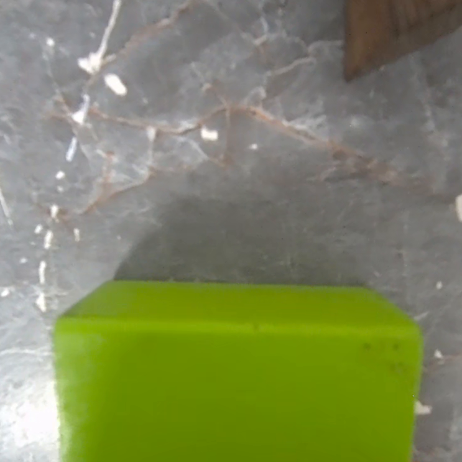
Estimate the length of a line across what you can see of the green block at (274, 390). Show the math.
Physical size ≈ 5.7 cm
Edge pixels: (56, 385), (416, 394)
Apparent size = sqrt((416 - 56)^2 + (394 - 385)^2) = 360 px
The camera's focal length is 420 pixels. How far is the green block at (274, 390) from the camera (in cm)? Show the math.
Depth = focal length * physical size / apparent size = 420 * 5.7 / 360 = 6.7 cm
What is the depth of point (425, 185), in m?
0.094
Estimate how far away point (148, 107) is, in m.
0.087
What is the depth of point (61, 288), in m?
0.093
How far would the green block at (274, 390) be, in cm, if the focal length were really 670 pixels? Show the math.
Depth = focal length * physical size / apparent size = 670 * 5.7 / 360 = 10.6 cm
